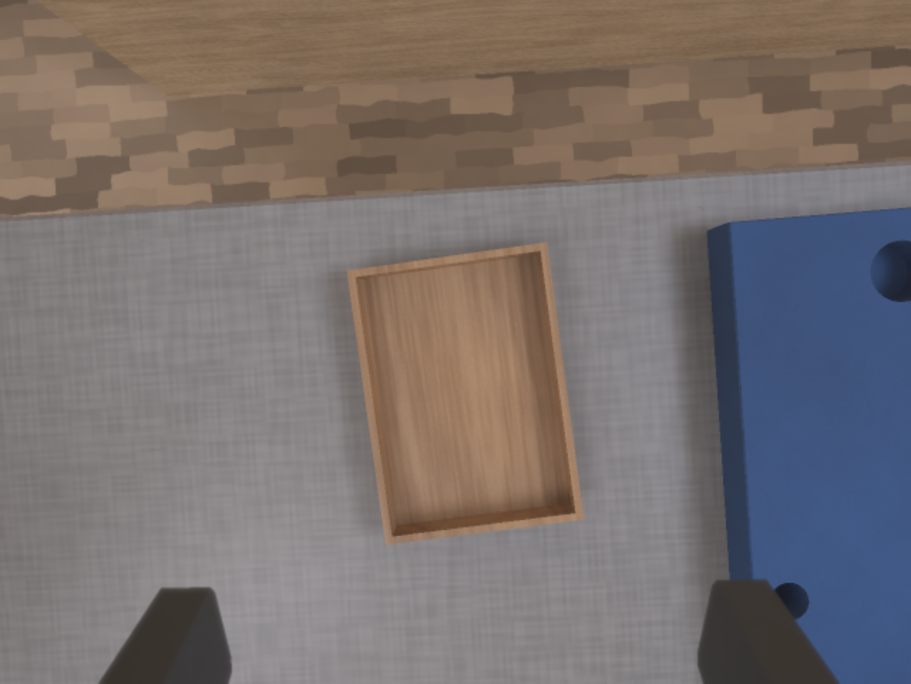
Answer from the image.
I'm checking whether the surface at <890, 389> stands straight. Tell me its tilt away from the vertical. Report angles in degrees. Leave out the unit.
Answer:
90
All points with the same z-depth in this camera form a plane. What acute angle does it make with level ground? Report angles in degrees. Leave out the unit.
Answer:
3
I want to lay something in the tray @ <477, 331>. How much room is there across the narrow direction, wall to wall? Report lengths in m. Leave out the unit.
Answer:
0.061
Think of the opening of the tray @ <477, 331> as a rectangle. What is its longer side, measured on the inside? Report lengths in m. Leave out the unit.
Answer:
0.087
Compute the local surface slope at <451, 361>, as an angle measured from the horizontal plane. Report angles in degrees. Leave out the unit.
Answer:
0
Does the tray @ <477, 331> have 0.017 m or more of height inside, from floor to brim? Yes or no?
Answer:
No.
